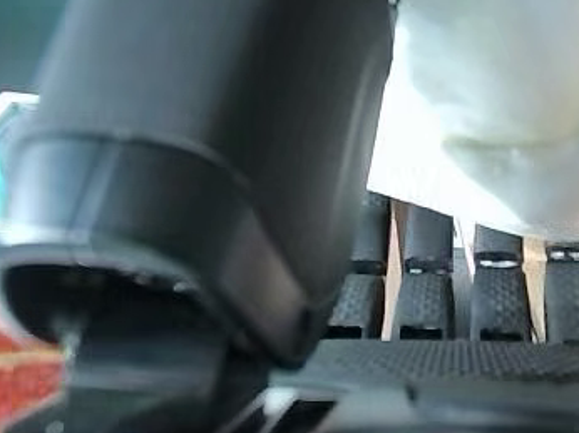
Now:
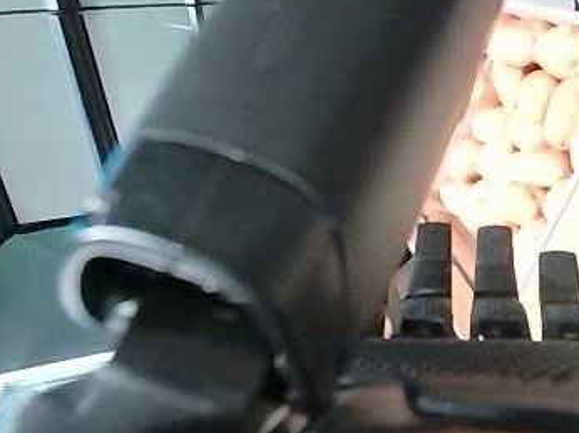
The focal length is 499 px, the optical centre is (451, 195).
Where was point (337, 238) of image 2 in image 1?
on the gripper
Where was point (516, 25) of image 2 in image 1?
out of view
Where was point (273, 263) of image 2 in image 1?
on the gripper
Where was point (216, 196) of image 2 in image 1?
on the gripper
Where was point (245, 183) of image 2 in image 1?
on the gripper
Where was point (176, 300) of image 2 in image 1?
on the gripper
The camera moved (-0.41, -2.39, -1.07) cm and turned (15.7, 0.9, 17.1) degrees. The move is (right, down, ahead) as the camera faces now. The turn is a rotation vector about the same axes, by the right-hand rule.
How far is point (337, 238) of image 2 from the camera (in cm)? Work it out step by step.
In image 1: it moves with the camera, so can't triangulate
Depth ≈ 5.8 cm
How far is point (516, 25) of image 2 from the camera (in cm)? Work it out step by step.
In image 1: out of view, so can't triangulate
Depth ≈ 64.2 cm
